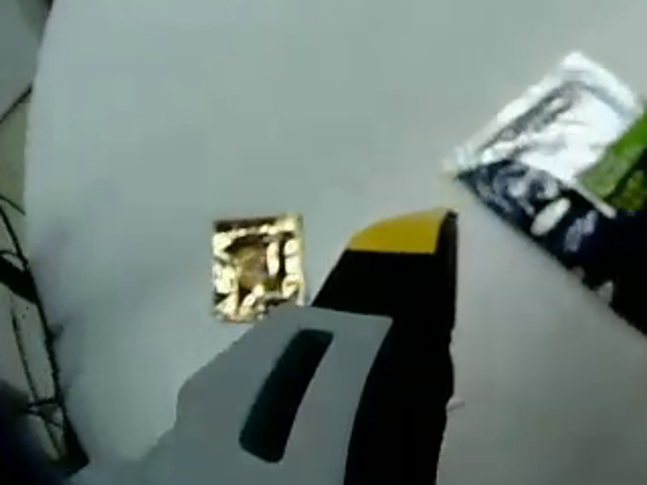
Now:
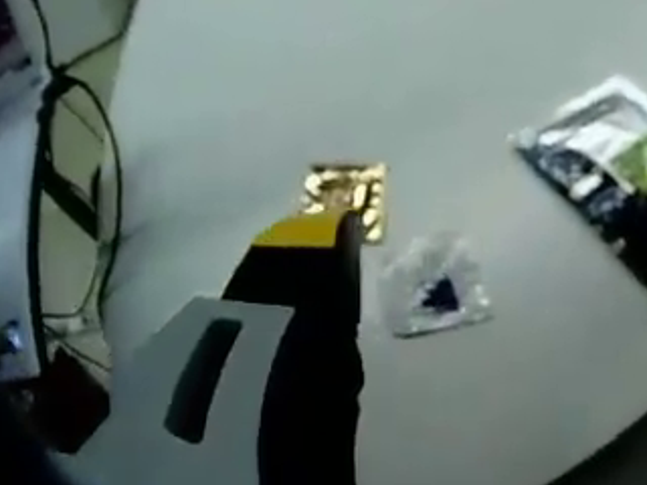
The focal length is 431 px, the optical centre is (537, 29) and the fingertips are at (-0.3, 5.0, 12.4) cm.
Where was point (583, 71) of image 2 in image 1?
[528, 57]
